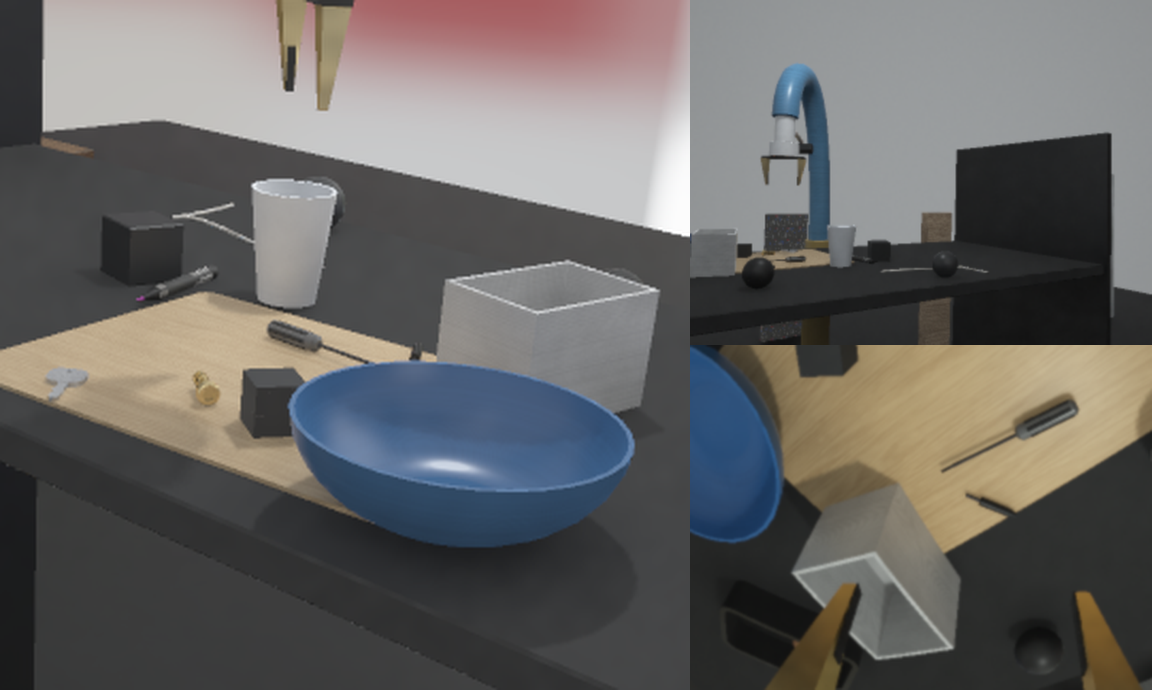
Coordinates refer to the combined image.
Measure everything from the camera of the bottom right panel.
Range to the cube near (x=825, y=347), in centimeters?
26 centimeters
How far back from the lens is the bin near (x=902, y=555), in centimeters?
33 centimeters
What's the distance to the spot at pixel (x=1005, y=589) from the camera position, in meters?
0.43 meters
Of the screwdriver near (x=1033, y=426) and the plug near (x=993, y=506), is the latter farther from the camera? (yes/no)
Yes
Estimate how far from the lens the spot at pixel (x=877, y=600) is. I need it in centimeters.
42 centimeters
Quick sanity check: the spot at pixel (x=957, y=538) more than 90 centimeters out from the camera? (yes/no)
No
